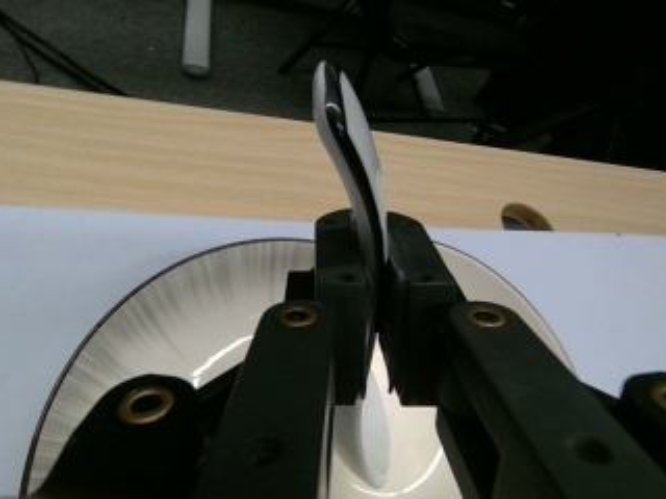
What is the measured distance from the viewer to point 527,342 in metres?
0.07

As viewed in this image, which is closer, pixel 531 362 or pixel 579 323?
pixel 531 362

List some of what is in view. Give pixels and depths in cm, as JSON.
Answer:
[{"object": "bench", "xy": [103, 134], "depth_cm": 26.8}, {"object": "ribbed plate", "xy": [152, 312], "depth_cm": 17.6}, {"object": "white ceramic spoon", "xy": [352, 146], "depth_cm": 8.7}]

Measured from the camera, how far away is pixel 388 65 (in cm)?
153.0

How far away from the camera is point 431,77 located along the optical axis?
4.973ft

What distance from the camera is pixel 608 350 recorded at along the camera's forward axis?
277mm

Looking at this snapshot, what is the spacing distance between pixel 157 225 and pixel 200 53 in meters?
1.16

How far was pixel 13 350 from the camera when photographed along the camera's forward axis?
0.17m

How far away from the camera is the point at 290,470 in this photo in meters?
0.05

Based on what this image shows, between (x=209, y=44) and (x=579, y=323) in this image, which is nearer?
(x=579, y=323)

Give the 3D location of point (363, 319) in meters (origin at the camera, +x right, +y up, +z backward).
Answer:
(0.006, -0.013, -0.084)

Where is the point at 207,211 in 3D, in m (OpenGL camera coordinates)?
(-0.073, 0.022, -0.264)

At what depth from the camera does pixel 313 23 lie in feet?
5.11

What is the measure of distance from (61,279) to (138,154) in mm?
101

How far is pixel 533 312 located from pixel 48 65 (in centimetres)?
128.6

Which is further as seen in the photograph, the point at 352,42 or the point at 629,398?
the point at 352,42

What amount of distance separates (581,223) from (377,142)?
18.8 centimetres

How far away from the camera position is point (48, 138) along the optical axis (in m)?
0.25
